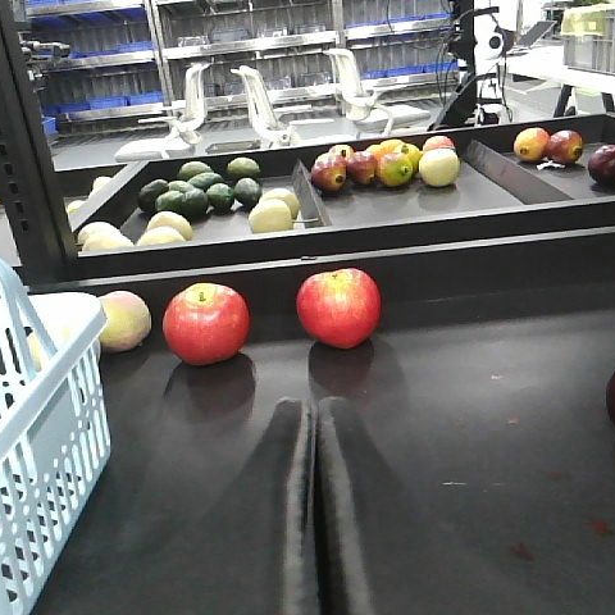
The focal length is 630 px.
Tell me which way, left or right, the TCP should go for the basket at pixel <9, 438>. left
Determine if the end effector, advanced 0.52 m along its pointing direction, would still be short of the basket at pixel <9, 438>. no
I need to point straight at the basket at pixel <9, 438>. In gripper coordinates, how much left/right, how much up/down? left by 0.176 m; down by 0.147 m
